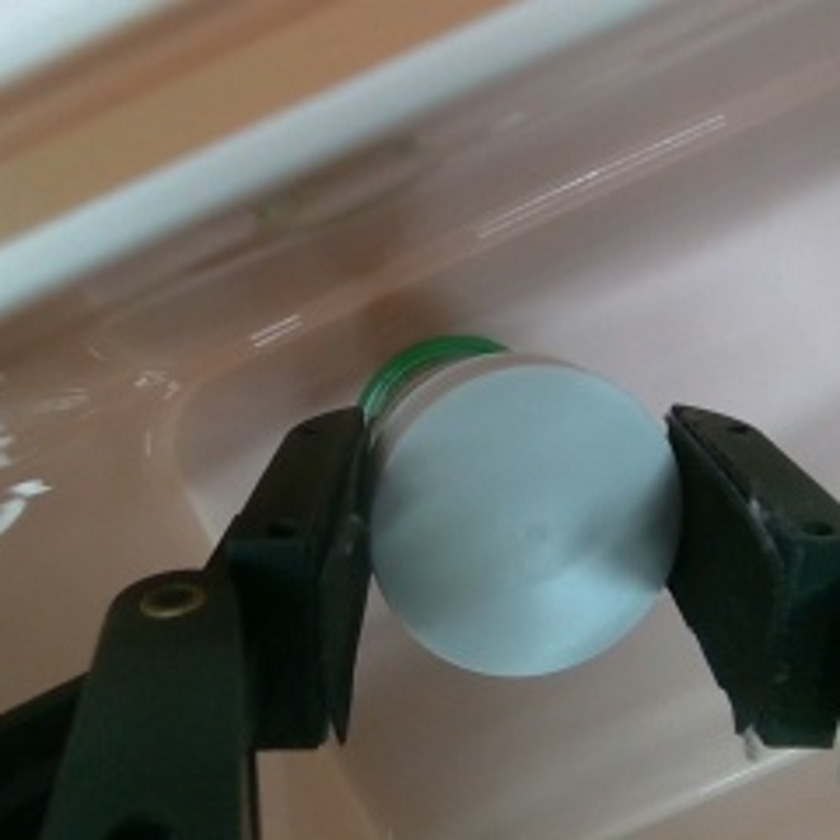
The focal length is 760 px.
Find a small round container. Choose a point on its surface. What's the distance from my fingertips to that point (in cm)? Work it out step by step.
Where the fingertips would meet: pixel (509, 470), depth ~ 11.4 cm
Small round container: pixel (523, 481), depth ~ 9.3 cm
Ahead = object depth - fingertip depth = 9.3 - 11.4 = -2.1 cm
Right of the fingertips ~ 0.0 cm
Down from the fingertips ~ 0.0 cm
Straight-line distance = sqrt(ahead**2 + right**2 + down**2) = sqrt((-2.1)**2 + 0.0**2 + 0.0**2) = 2.1 cm
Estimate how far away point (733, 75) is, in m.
0.154
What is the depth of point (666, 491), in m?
0.096
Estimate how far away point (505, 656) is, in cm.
9.5
